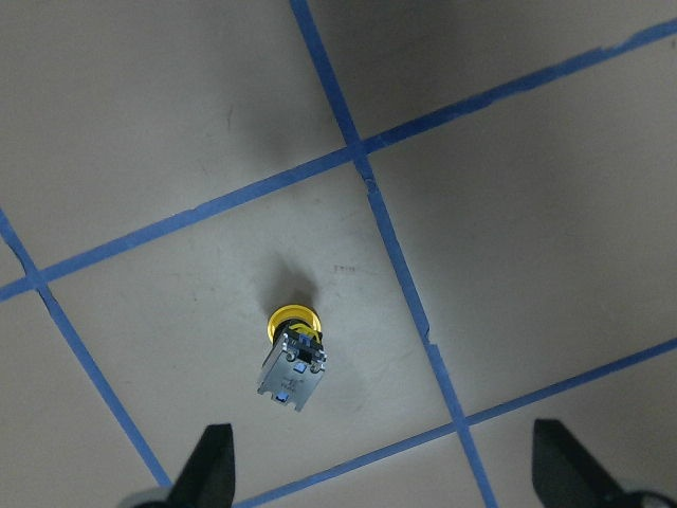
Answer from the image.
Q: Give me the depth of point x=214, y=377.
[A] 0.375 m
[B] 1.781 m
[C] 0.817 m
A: A
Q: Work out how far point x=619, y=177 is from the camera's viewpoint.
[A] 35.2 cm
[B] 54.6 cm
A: A
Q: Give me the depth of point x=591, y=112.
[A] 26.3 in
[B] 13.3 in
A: B
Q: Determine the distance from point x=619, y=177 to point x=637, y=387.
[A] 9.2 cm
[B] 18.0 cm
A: B
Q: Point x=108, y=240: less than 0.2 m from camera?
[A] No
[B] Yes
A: A
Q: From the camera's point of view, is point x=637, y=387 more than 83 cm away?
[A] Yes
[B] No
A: B
